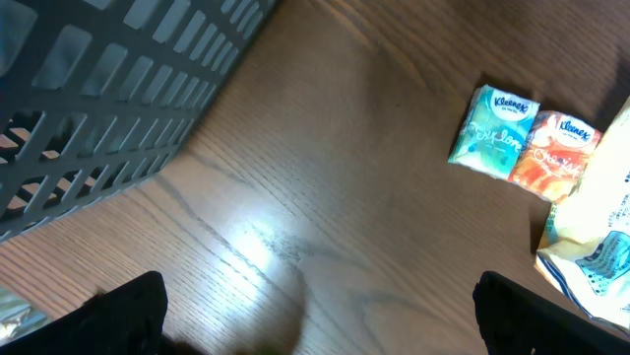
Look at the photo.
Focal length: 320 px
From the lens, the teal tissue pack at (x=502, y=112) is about 0.28 metres away.
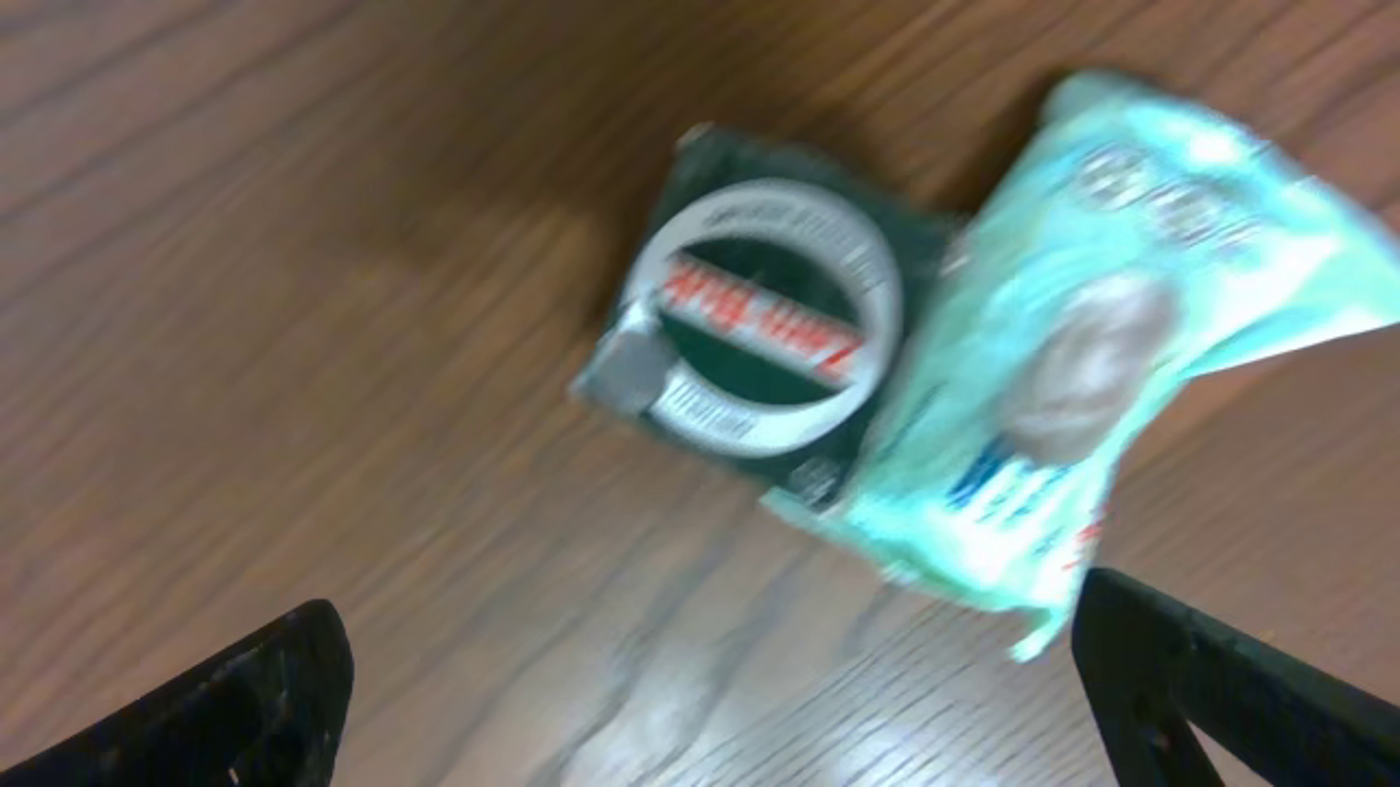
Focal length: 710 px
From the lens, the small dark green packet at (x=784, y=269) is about 0.15 metres away.
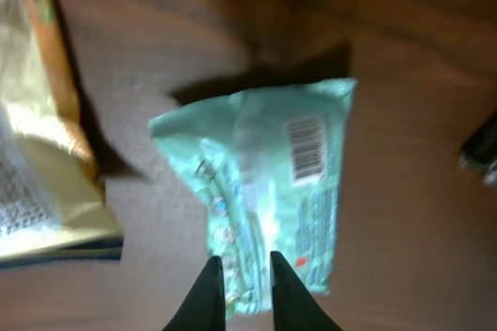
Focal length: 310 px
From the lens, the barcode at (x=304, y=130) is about 0.12 metres away.
